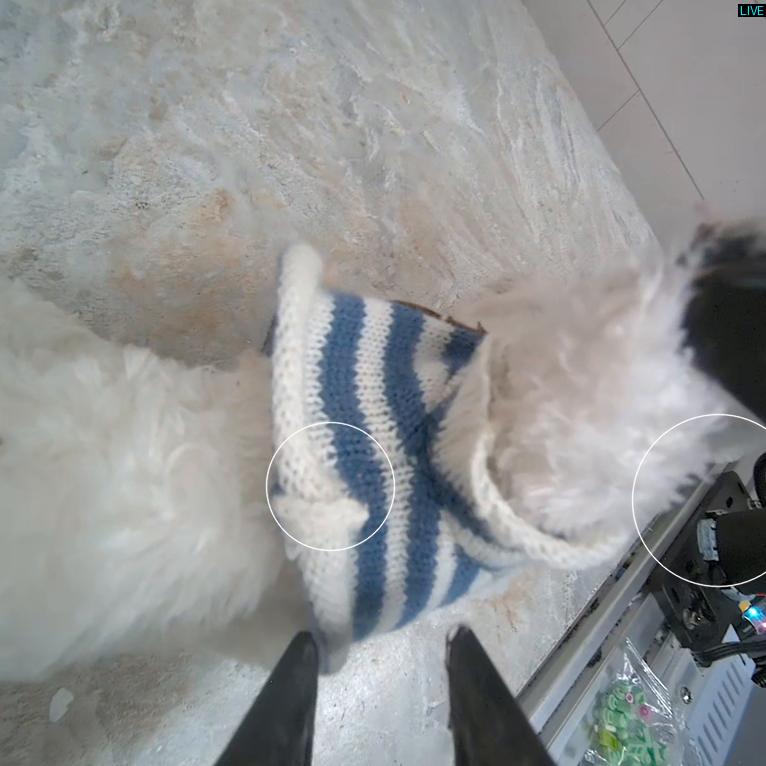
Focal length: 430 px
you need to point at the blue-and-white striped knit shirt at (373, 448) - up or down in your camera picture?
up
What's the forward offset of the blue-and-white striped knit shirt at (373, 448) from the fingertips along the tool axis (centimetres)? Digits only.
1.8
